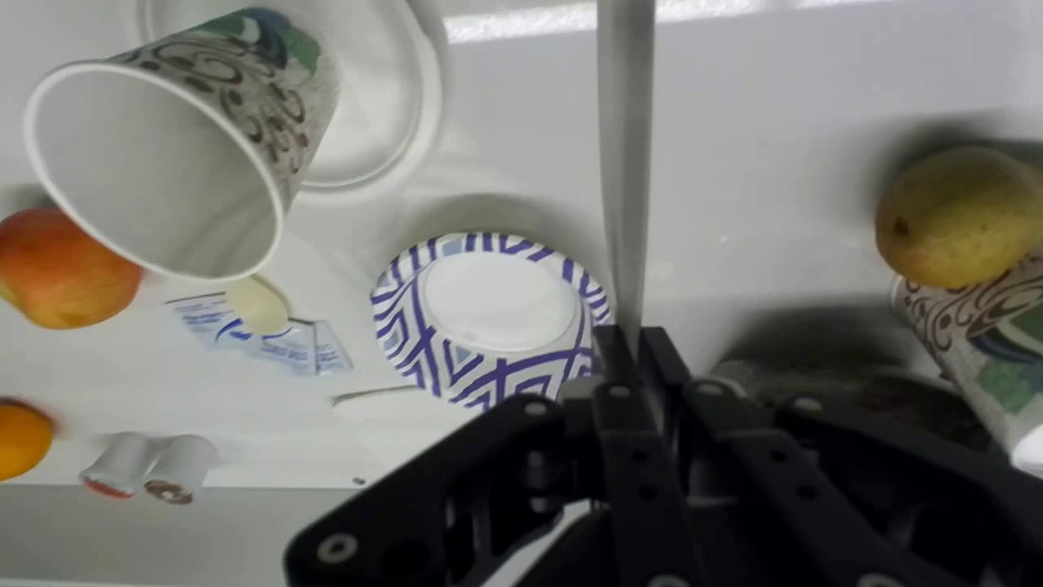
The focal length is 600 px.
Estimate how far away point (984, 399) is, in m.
0.274
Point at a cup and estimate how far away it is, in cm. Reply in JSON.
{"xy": [175, 129], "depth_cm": 27.0}
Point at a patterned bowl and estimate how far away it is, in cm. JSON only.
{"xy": [490, 306], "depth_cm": 39.7}
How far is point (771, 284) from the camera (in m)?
0.362
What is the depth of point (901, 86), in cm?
27.6
